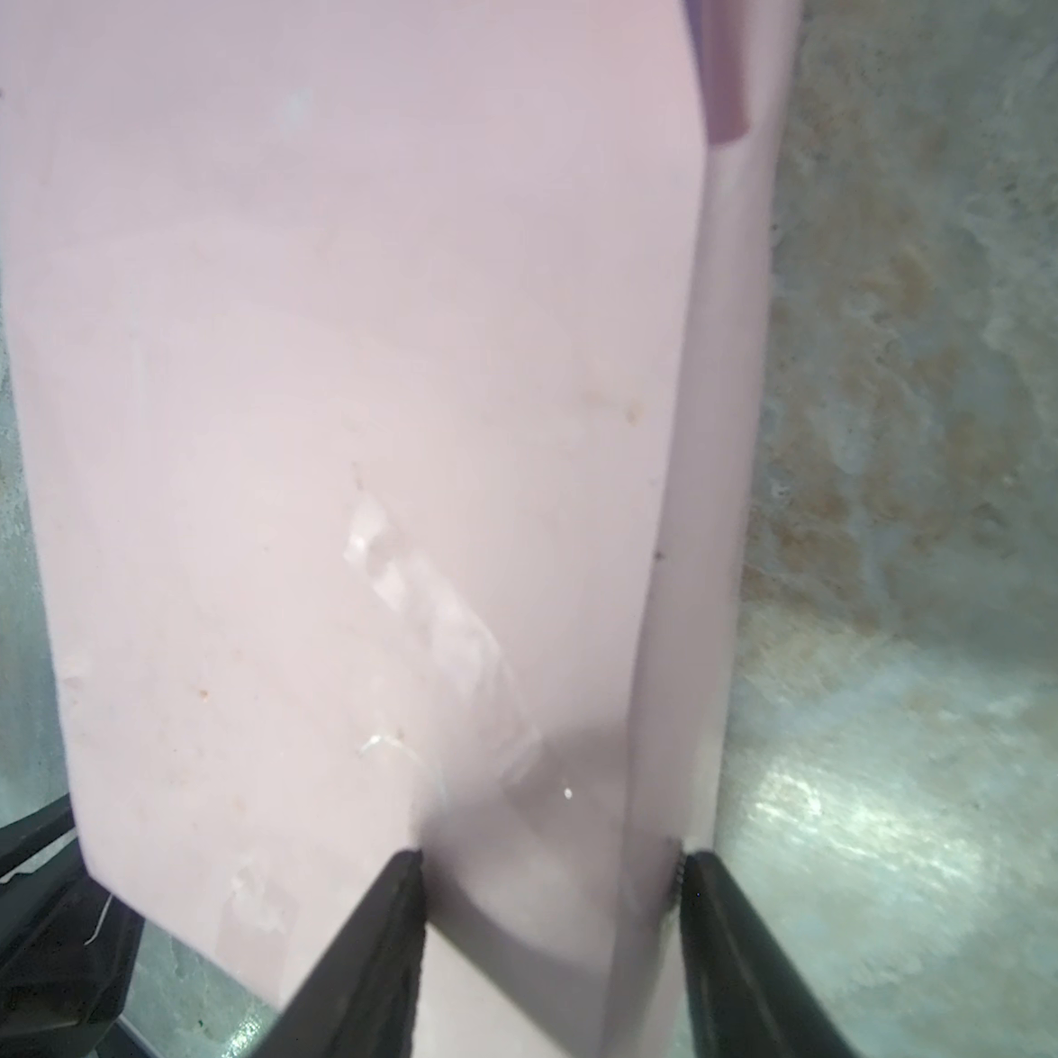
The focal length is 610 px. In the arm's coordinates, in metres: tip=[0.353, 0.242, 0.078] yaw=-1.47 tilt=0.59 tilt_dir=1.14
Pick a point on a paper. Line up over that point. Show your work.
Paper: pixel (345, 375)
Going straight down, the gripper lands at: (549, 886)
Error right in the image ≈ -0.020 m
Error up in the image ≈ 0.072 m
Image right, in the arm's axes = (cos(yaw), sin(yaw)) = (cos(-1.47), sin(-1.47)) = (0.101, -0.995)
Image up, in the arm's axes = (-sin(yaw), cos(yaw)) = (0.995, 0.101)
Move = error right × image right + error up × image up = -0.020 × (0.101, -0.995) + 0.072 × (0.995, 0.101) = (0.070, 0.027) m
Goal = tip + move = (0.353, 0.242) + (0.070, 0.027) = (0.423, 0.269) m
Length of the move = √(0.070² + 0.027²) = 0.075 m
Already lined up (within 0.02 m)? 0.075 ≥ 0.02, so no
